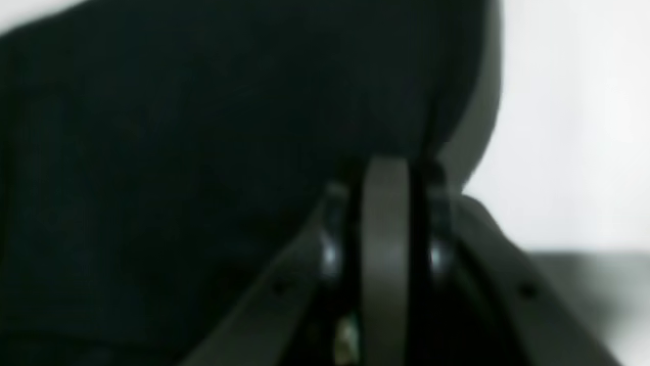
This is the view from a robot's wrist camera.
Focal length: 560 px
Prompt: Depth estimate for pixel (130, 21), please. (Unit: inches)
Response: It's 6.8 in away.

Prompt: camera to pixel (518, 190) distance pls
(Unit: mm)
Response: That's 134 mm.

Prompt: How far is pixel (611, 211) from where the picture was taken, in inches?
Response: Estimated at 4.9 in.

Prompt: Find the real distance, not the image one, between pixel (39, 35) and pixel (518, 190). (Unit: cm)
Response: About 14.8 cm.

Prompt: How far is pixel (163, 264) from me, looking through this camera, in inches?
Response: Looks like 6.6 in.

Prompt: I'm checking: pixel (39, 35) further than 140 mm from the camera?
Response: yes

